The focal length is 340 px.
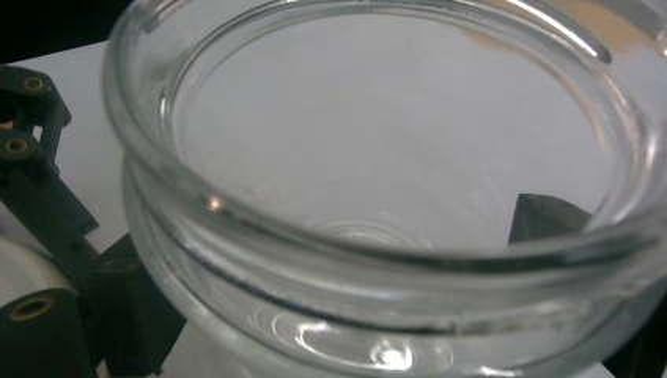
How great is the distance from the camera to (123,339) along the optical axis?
0.185ft

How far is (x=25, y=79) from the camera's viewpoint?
10.9 cm

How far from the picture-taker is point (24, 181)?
0.320 feet

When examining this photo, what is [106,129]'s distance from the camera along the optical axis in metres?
0.273

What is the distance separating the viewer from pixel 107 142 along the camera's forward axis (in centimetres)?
26.1
